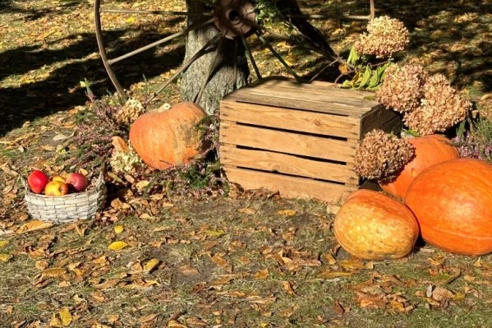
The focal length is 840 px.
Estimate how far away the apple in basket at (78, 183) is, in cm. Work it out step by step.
Opposite edges: (66, 182), (88, 182)
Physical span ≈ 12.8 cm
Apparent span = 88 - 66 = 22 px
Depth = focal length × physical span / apparent span = 840 × 12.8 / 22 = 488.7 cm
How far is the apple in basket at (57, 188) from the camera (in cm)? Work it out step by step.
Opposite edges: (44, 188), (68, 188)
Physical span ≈ 13.9 cm
Apparent span = 68 - 44 = 24 px
Depth = focal length × physical span / apparent span = 840 × 13.9 / 24 = 486.5 cm
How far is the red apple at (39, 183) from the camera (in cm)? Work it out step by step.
Opposite edges: (38, 170), (38, 194)
Physical span ≈ 13.8 cm
Apparent span = 194 - 170 = 24 px
Depth = focal length × physical span / apparent span = 840 × 13.8 / 24 = 483.0 cm
